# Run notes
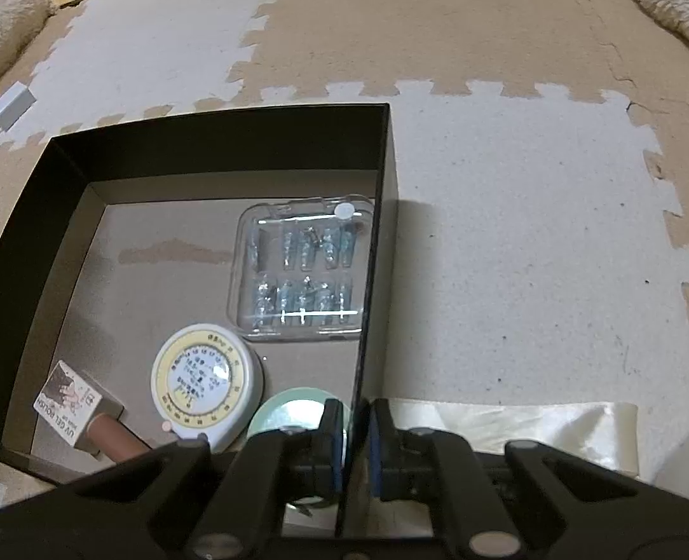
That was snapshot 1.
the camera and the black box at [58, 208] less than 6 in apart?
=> no
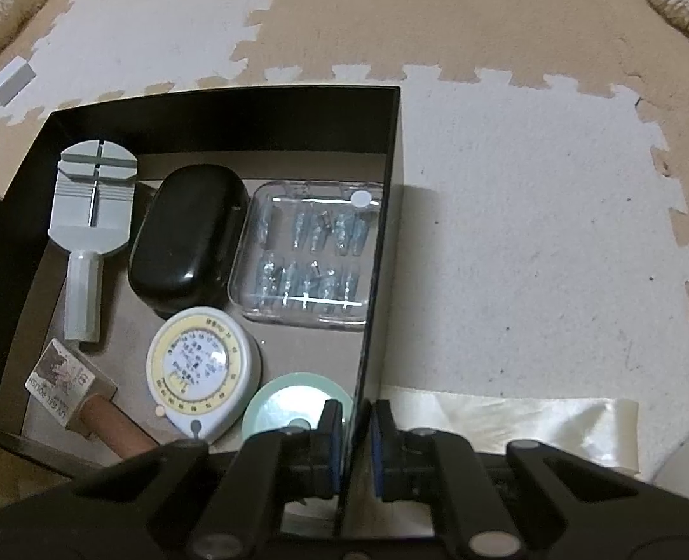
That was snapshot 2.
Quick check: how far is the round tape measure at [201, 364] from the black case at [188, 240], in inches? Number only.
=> 2.3
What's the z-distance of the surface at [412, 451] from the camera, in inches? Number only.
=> 3.7
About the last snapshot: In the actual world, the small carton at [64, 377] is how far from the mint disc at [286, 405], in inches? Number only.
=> 4.5
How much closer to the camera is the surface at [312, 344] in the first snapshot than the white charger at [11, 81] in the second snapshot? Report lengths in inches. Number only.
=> 5.2
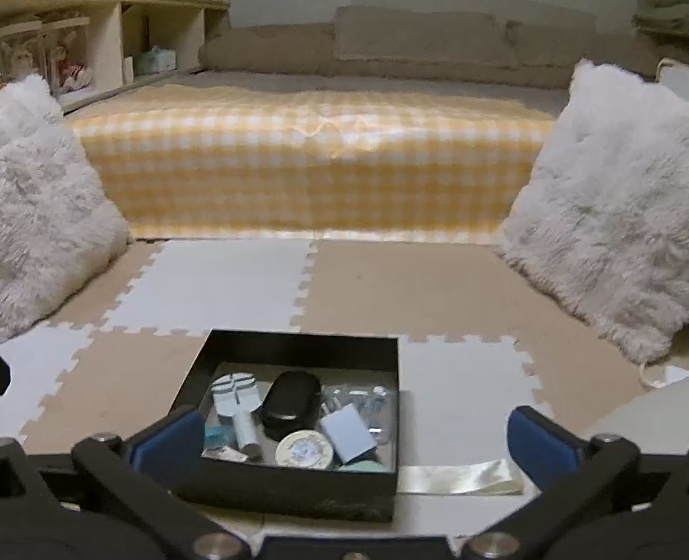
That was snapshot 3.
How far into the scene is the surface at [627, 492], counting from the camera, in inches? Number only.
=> 2.9
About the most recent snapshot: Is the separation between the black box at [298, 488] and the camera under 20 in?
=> yes
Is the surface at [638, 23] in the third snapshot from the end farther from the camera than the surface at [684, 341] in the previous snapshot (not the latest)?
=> yes
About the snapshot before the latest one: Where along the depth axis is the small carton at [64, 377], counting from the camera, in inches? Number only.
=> 7.8
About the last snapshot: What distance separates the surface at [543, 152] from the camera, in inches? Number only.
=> 27.7
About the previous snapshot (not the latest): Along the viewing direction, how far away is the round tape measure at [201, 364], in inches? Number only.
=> 7.8
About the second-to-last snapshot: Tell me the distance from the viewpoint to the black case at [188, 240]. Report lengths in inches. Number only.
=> 8.3
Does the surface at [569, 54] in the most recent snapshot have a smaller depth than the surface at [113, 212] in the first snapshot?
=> no
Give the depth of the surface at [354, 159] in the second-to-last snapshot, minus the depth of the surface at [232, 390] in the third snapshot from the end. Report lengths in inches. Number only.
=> 1.4
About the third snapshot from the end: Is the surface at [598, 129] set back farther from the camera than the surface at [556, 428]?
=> yes
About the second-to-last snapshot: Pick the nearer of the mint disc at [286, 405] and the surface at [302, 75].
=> mint disc at [286, 405]
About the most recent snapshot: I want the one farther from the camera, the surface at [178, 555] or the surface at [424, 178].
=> surface at [424, 178]
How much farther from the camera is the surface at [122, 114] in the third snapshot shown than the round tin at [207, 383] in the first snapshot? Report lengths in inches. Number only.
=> 22.2
